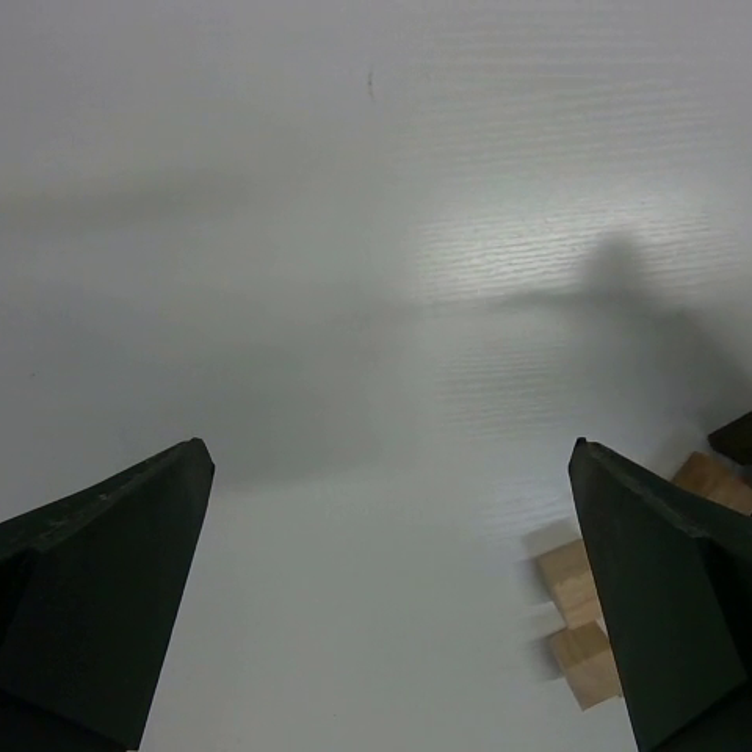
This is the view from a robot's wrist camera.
How far should the hand move laterally to line up with the light tan block at [567, 575]?
Options: left by 0.087 metres | right by 0.087 metres
right by 0.087 metres
Tell me how much farther the gripper must advance to line up with the light tan block at [567, 575].
Options: 0.020 metres | 0.043 metres
0.043 metres
